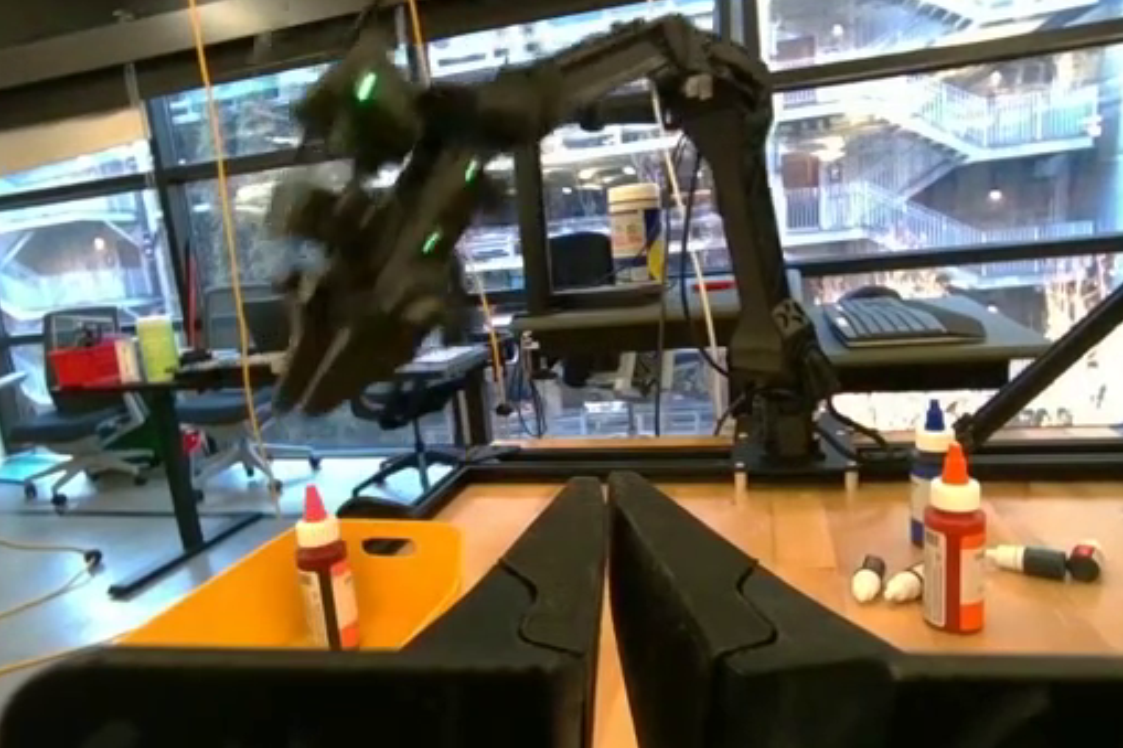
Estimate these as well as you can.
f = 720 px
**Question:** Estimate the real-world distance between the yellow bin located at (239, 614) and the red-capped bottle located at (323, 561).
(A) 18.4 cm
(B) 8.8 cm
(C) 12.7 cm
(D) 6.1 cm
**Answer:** D

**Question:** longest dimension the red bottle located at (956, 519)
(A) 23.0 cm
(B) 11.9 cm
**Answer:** B

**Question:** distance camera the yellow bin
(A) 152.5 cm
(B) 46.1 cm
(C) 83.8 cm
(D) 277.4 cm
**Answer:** B

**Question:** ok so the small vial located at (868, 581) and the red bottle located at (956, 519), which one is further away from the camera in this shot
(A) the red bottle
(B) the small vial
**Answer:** B

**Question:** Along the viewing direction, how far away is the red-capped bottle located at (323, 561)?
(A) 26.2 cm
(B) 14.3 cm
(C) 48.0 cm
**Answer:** C

